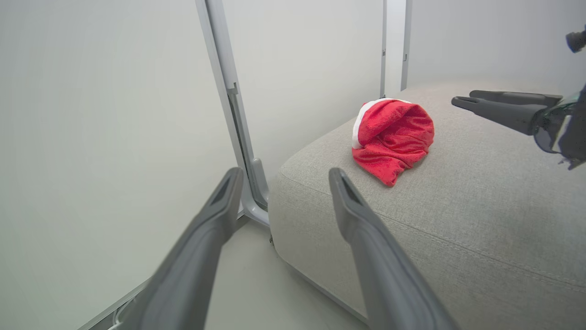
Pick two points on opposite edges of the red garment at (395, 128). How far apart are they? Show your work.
True size ≈ 13.0 cm
Edge pixels: (366, 170), (413, 104)
Apparent size = √((413 − 366)² + (170 − 104)²) = 81 px
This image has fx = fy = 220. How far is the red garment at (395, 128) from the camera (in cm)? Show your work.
Distance from the camera = focal length × true size / apparent size = 220 × 13.0 / 81 = 35.3 cm
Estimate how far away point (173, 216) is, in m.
0.610
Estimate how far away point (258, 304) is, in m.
0.571
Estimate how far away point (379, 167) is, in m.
0.365
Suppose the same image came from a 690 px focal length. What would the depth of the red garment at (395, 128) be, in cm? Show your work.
Distance from the camera = focal length × true size / apparent size = 690 × 13.0 / 81 = 110.7 cm
